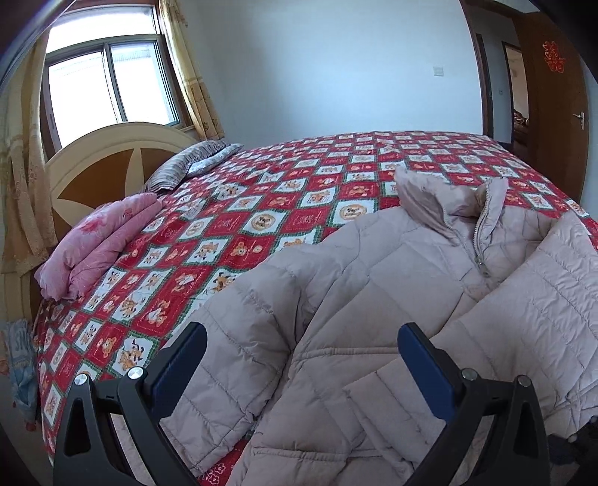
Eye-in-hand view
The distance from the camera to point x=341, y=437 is 4.6 inches.
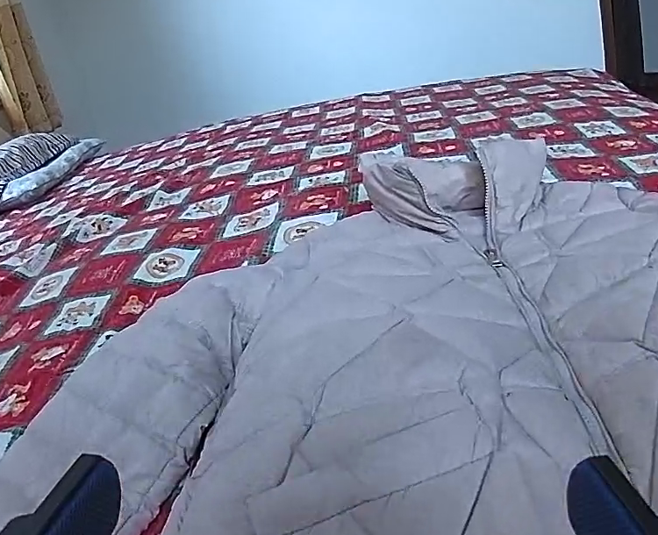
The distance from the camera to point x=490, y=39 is 86.1 inches.
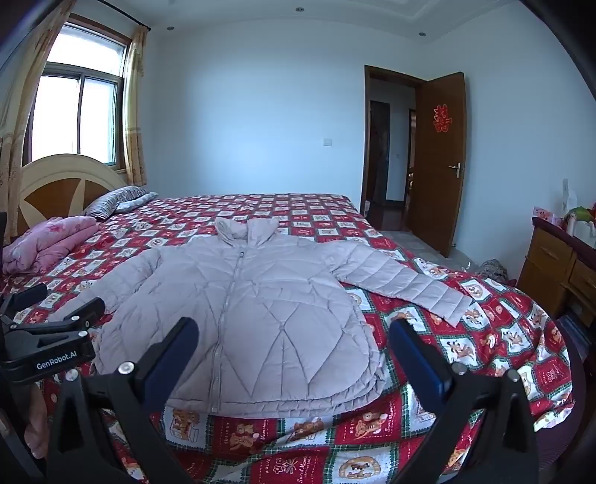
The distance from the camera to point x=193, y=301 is 15.3 inches.
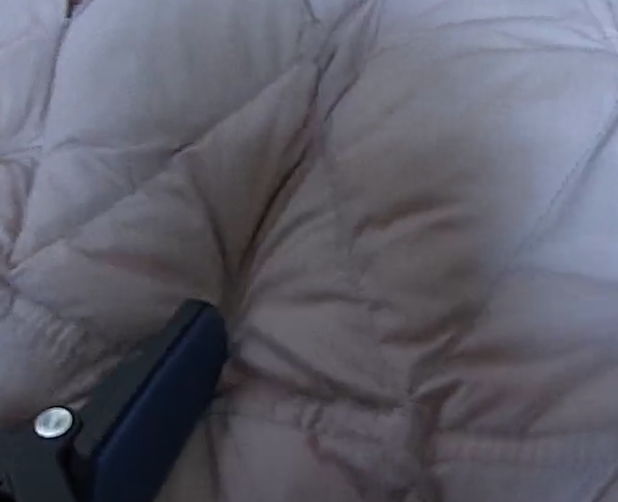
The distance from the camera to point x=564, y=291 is 3.7 inches.
